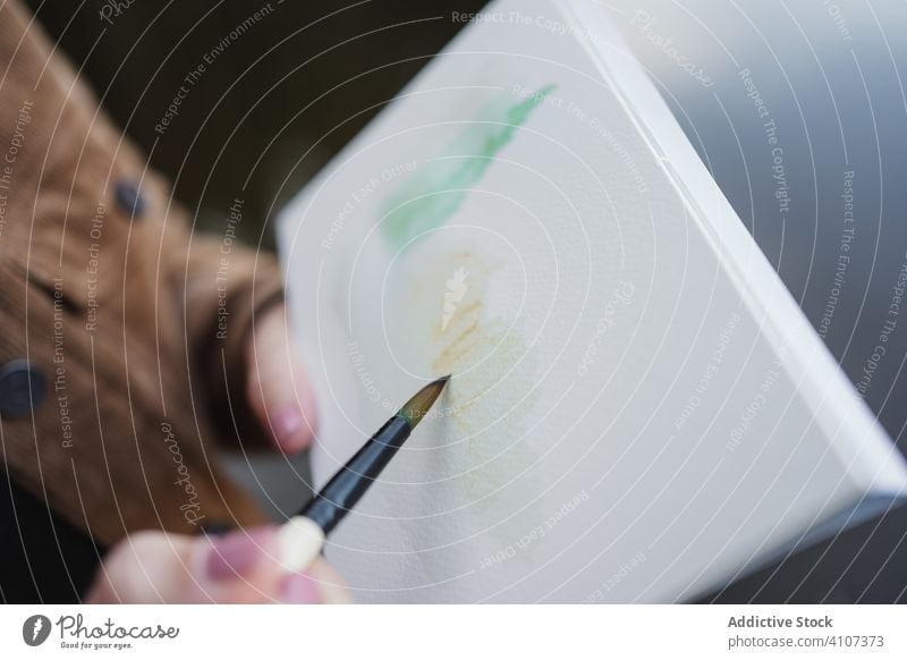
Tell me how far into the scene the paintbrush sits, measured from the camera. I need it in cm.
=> 28.1
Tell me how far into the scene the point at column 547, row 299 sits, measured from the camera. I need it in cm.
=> 28.3
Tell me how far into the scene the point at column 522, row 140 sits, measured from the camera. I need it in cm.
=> 28.7
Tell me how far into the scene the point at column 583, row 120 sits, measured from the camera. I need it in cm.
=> 28.5
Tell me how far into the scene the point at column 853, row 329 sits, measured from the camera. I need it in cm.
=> 28.6
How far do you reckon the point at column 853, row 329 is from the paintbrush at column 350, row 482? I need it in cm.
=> 12.4
